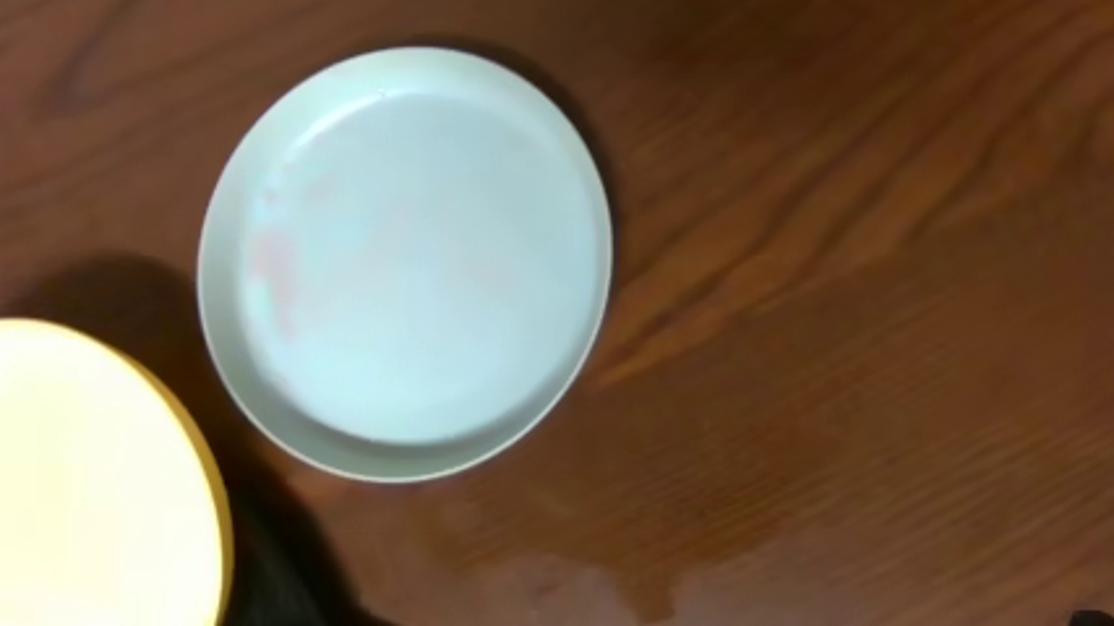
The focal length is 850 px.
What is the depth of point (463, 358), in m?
0.363
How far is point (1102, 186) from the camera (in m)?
0.328
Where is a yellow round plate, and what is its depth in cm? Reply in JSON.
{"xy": [43, 530], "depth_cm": 38.6}
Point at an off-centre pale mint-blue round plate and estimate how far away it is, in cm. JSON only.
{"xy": [403, 256], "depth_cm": 37.0}
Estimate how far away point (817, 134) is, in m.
0.348
